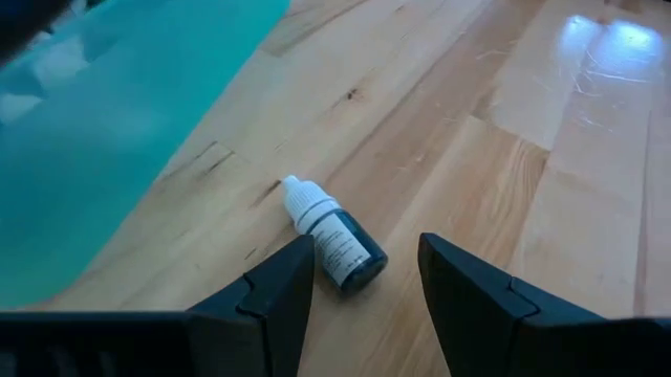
[request] how far is the small dropper bottle off the gripper centerline, left or right (cm)?
[reply] I'd say 0.5cm to the left.
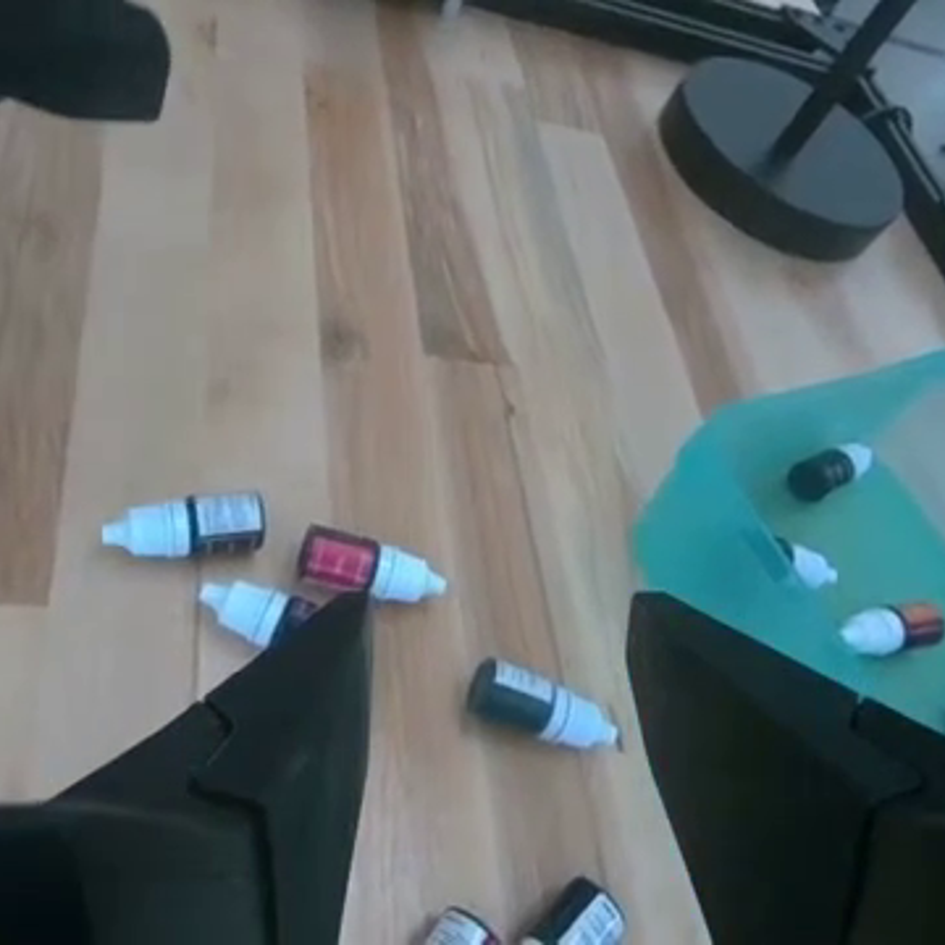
[request] how far is the white cap at <150, 528> off the gripper centerline, left or right (cm)?
[reply] I'd say 9.3cm to the left.
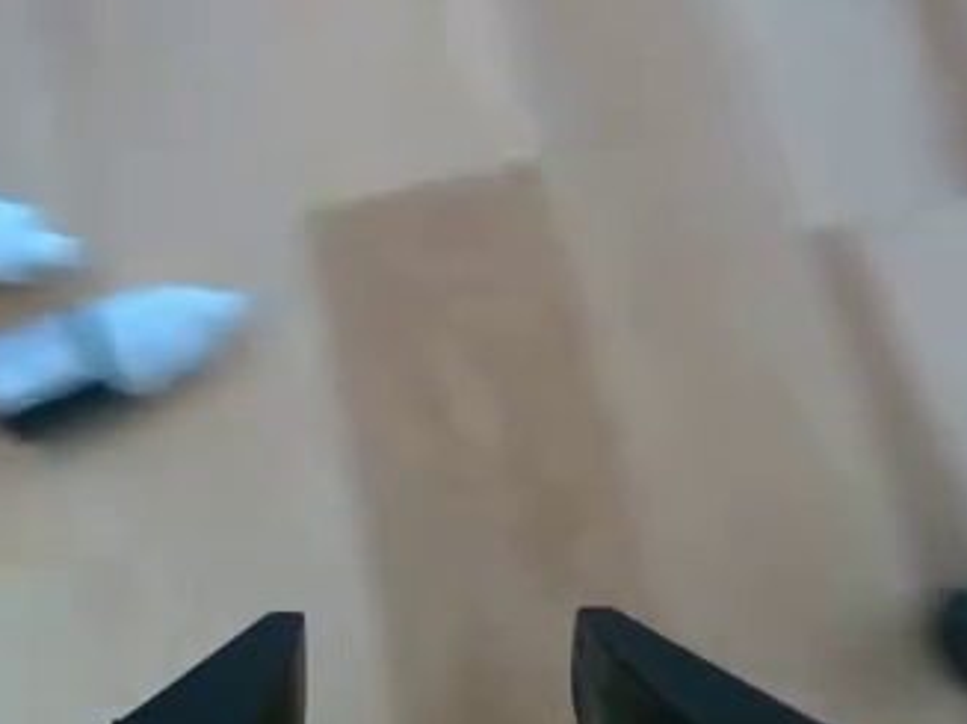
[request] how far is the white-tipped bottle at <104, 353> off the gripper centerline, left or right (cm)?
[reply] I'd say 5.4cm to the left.
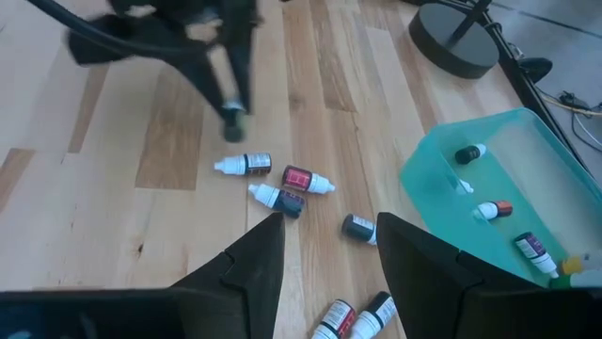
[request] how far is the white cap at <264, 192> off the gripper centerline, left or right (cm)?
[reply] I'd say 4.2cm to the left.
